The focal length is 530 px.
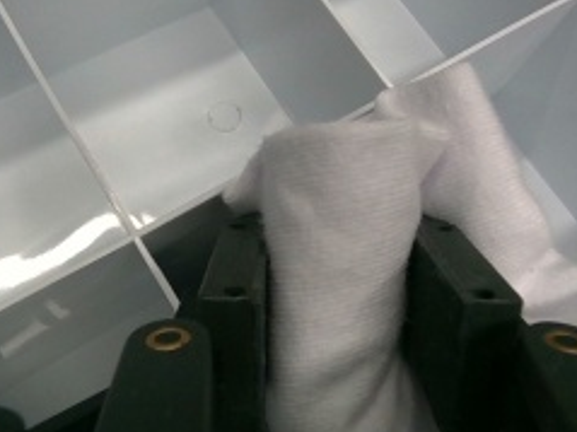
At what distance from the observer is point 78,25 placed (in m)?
0.238

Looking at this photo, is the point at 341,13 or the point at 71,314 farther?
the point at 341,13

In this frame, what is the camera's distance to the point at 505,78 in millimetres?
241

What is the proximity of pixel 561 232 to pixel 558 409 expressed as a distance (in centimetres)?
22.3

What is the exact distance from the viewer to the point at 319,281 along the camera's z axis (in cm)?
9.4

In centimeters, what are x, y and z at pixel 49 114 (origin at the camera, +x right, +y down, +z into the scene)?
(-11.3, -4.8, 24.8)

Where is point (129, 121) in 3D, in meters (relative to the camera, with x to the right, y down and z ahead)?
(-0.075, -0.044, 0.247)

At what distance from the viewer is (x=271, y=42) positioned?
0.237 metres

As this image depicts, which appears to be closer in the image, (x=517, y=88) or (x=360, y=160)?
(x=360, y=160)

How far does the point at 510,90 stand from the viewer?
251 mm

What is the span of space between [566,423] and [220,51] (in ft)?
0.793

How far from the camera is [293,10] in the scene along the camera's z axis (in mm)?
208

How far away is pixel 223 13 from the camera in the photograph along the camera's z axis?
0.871 feet

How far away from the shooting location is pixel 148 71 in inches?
10.14

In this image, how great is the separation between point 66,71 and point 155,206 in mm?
84

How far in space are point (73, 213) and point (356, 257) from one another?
0.584ft
